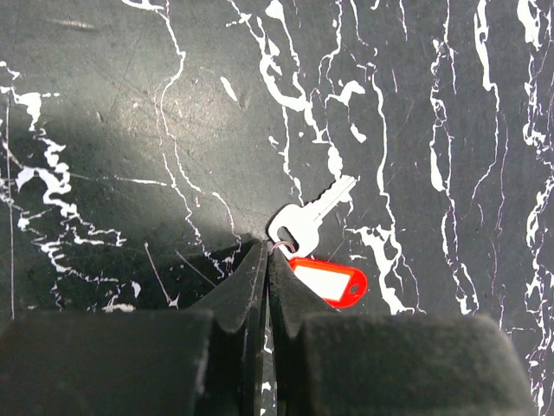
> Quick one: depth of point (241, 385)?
approximately 2.4 in
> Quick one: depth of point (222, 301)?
approximately 3.4 in
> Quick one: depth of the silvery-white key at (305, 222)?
approximately 6.1 in
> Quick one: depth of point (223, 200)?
approximately 5.5 in
